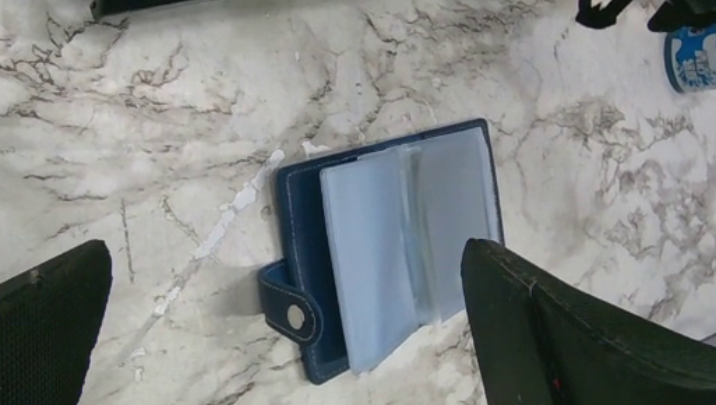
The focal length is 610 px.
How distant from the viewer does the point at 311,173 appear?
0.274m

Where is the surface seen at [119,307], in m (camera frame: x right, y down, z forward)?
(-0.091, 0.040, 0.226)

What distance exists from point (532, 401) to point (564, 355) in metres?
0.018

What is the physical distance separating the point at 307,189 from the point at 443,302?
110 mm

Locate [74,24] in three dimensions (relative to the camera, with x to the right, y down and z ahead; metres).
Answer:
(-0.104, -0.065, 0.212)

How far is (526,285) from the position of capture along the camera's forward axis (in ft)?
0.368

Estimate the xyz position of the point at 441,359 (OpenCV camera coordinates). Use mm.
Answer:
(47, 89, 353)

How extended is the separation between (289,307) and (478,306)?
11.6 cm

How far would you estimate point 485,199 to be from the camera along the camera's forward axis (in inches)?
14.14

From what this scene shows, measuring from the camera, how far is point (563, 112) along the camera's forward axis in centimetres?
44.1

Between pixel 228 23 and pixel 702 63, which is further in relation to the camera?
pixel 702 63

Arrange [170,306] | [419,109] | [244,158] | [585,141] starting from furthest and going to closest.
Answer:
[585,141] → [419,109] → [244,158] → [170,306]

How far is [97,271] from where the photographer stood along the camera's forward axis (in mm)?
135

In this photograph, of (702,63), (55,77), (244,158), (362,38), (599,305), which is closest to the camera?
(599,305)

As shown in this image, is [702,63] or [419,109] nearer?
[419,109]

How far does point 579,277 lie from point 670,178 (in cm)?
17.7

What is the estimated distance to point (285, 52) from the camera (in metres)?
0.277

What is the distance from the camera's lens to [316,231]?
27.5 cm

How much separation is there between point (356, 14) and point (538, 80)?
0.167 meters

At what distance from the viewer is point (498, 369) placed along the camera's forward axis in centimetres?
12.6

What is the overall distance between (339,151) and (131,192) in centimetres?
10.8

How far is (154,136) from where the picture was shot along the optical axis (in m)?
0.234

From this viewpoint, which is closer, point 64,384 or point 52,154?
point 64,384
